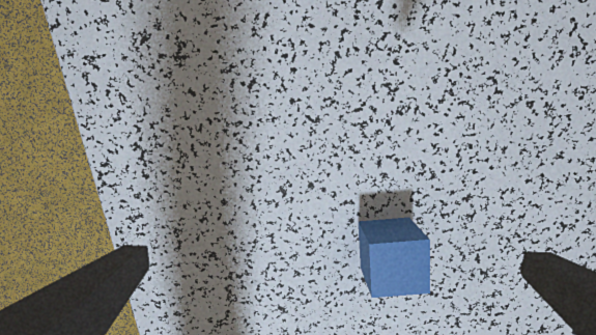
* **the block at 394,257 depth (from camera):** 206 mm
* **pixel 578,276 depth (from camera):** 78 mm
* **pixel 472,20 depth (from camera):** 211 mm
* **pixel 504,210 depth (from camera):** 240 mm
